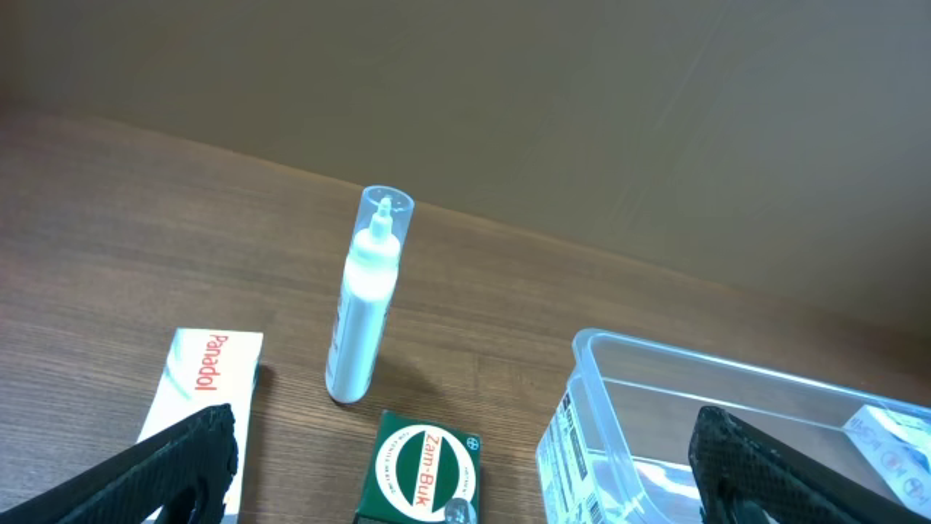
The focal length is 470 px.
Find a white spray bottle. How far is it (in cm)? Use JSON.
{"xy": [364, 297], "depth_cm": 26.2}
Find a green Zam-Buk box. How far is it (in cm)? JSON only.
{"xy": [424, 469], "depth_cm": 25.3}
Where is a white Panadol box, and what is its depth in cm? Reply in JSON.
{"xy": [197, 386], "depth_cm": 24.8}
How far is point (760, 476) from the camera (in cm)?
7.4
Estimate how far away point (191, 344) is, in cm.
27.3
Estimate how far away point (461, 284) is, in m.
0.48
